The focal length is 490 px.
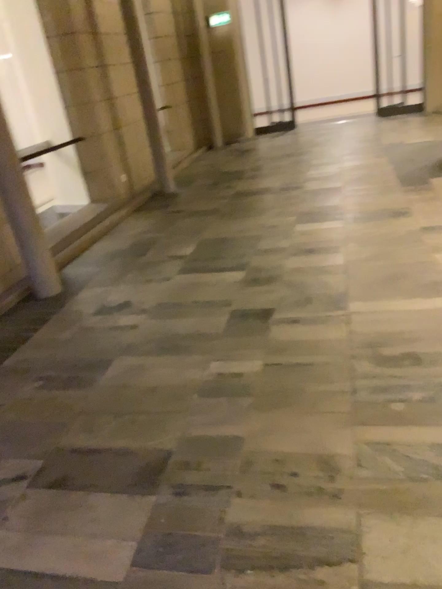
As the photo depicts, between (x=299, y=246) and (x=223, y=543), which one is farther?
(x=299, y=246)

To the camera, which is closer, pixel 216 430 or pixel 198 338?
pixel 216 430

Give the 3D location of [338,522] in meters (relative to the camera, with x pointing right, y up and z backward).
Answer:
(0.41, -0.80, -1.69)

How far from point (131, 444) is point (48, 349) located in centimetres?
122

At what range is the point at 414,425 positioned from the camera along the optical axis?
206 cm

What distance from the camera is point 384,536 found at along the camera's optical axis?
1617mm

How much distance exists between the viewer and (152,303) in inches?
140

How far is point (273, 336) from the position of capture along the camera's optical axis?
114 inches

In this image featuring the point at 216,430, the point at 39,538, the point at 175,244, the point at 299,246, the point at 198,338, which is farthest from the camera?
the point at 175,244

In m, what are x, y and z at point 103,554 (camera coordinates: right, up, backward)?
(-0.40, -0.93, -1.72)

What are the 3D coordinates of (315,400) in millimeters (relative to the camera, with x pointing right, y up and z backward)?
(445, -524, -2301)

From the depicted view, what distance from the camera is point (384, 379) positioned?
236 centimetres

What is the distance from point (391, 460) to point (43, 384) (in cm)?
188

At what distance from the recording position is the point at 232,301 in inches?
134

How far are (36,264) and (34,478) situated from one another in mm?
2157

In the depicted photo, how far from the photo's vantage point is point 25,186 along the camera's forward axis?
152 inches

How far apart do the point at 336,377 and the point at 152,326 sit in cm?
131

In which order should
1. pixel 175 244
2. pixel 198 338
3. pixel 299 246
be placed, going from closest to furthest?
pixel 198 338, pixel 299 246, pixel 175 244

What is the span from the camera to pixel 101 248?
4965mm

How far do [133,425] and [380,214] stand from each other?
3.27 meters

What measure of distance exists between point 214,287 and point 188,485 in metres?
1.88

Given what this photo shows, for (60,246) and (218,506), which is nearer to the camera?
(218,506)

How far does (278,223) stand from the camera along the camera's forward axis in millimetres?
4855
